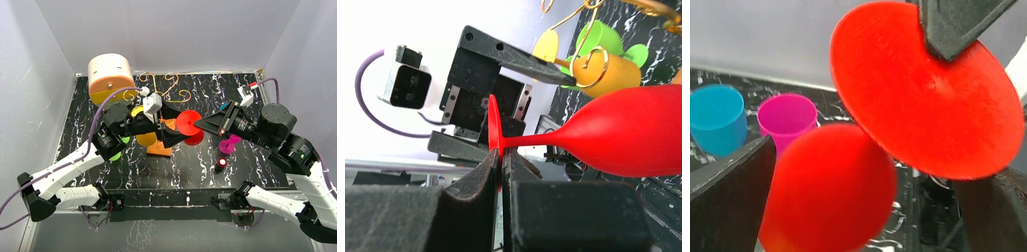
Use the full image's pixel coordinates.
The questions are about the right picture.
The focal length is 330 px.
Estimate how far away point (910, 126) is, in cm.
9.6
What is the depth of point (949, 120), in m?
0.103
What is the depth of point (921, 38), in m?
0.121
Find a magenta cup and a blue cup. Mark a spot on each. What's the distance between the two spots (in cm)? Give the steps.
Magenta cup: pixel (787, 118), depth ~ 49.9 cm
Blue cup: pixel (716, 118), depth ~ 50.5 cm
Gap in the image plane ~ 11.2 cm
Depth gap = 50.5 - 49.9 = 0.6 cm
Distance = sqrt(gap in the image plane**2 + depth gap**2) = sqrt(11.2**2 + 0.6**2) = 11.2 cm
